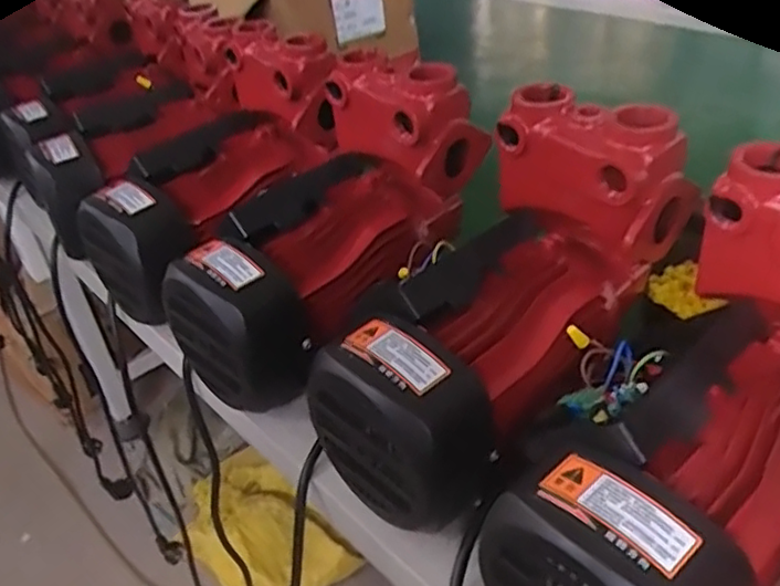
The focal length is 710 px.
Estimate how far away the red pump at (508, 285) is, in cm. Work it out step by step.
Edge pixels: (662, 106), (363, 502)
Real size ~ 30.8 cm
Size in the image = sqrt((662 - 363)**2 + (502 - 106)**2) = 496 px
Distance from the camera = focal length * real size / size in the image = 710 * 30.8 / 496 = 44.1 cm
